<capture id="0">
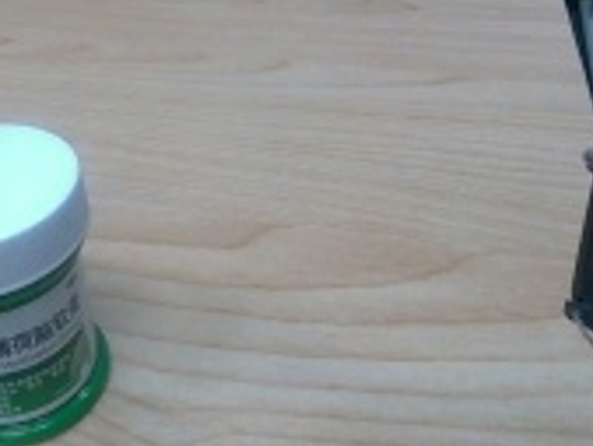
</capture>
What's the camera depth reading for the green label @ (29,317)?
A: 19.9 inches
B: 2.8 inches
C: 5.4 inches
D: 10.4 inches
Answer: C
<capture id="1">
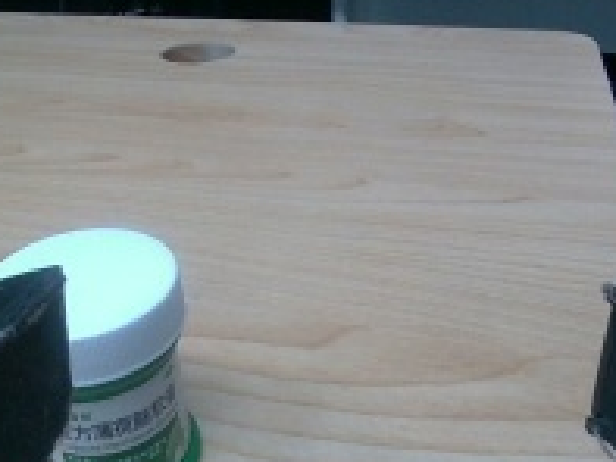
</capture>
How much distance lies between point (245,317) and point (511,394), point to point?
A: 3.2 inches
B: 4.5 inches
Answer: A
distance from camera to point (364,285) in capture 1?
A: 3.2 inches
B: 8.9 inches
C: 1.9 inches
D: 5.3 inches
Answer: B
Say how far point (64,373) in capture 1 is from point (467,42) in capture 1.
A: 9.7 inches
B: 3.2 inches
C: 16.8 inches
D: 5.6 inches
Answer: C
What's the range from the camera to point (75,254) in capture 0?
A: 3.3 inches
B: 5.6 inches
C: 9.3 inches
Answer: B
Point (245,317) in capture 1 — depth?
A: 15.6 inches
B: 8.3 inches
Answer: B
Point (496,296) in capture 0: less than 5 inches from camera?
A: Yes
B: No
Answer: B
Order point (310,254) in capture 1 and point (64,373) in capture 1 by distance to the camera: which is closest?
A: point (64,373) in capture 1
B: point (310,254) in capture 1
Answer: A
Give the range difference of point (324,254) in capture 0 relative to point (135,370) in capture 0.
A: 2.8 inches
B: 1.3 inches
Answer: B
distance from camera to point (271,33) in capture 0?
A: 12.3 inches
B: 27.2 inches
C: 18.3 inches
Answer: A
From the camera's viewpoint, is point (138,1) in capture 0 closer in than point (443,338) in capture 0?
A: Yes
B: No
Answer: B
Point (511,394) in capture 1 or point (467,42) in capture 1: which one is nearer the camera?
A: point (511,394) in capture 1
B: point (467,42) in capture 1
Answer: A
